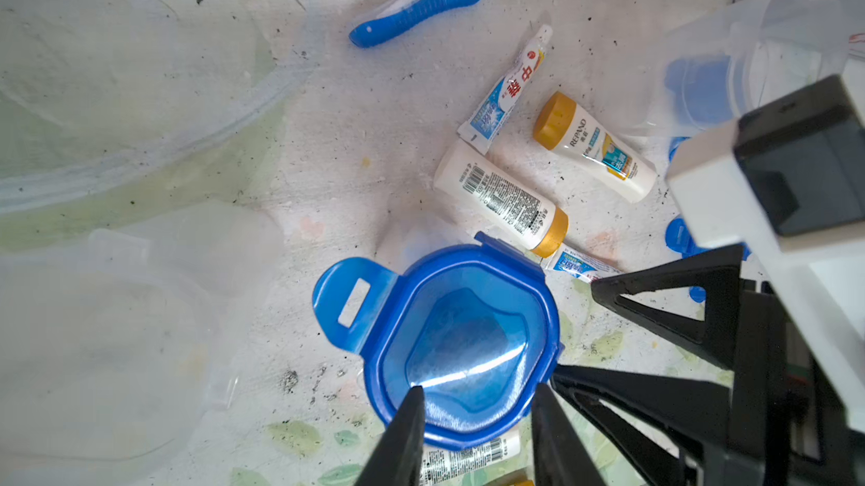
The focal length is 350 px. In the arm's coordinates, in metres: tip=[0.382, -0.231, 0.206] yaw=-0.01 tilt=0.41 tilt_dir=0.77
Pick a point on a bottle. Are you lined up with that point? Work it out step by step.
Bottle: at (571, 132)
Spot straight below the gripper: (448, 324)
Gap right in the picture ≈ 0.131 m
Gap up in the picture ≈ 0.072 m
Picture right, in the arm's axes = (cos(yaw), sin(yaw)) = (cos(-0.01), sin(-0.01)) = (1.000, -0.010)
Picture up, in the arm's axes = (-sin(yaw), cos(yaw)) = (0.010, 1.000)
Move = gap right * picture right + gap up * picture up = 0.131 * (1.000, -0.010) + 0.072 * (0.010, 1.000) = (0.132, 0.071) m
Target = tip + move = (0.382, -0.231) + (0.132, 0.071) = (0.514, -0.160) m
Length of the move = sqrt(0.132^2 + 0.071^2) = 0.150 m
Lined up (within 0.02 m)? 0.150 >= 0.02, so no
